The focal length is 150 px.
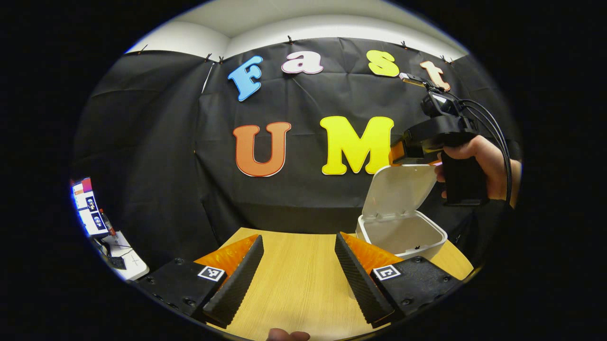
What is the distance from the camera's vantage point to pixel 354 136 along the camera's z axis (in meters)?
0.620

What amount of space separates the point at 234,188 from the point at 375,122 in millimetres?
783

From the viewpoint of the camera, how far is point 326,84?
0.606m

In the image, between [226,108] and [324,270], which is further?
[226,108]

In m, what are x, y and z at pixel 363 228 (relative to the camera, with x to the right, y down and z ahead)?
(0.143, 0.148, 0.314)

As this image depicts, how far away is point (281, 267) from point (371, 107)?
0.849 metres

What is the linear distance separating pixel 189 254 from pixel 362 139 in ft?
3.726

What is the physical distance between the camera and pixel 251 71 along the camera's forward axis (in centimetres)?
63.8

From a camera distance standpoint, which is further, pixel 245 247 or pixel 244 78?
pixel 244 78

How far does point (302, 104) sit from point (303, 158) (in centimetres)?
29.1

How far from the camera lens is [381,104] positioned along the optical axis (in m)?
0.583

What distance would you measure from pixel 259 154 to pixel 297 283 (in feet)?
2.082

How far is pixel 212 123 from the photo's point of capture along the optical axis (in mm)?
688

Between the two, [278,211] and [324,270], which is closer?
[324,270]

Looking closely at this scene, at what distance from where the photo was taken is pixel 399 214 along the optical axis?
13.90 inches

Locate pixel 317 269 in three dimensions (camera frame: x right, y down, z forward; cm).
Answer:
(5.4, 39.6, 44.1)

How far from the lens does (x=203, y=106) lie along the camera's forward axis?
0.670 meters

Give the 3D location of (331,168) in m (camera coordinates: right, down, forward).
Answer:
(0.126, -0.023, 0.655)

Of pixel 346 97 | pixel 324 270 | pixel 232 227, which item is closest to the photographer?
pixel 324 270

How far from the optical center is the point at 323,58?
581 millimetres

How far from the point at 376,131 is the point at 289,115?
16.02 inches

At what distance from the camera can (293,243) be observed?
2.019 feet

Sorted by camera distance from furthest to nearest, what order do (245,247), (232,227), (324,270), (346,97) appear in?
(232,227) > (346,97) > (324,270) > (245,247)
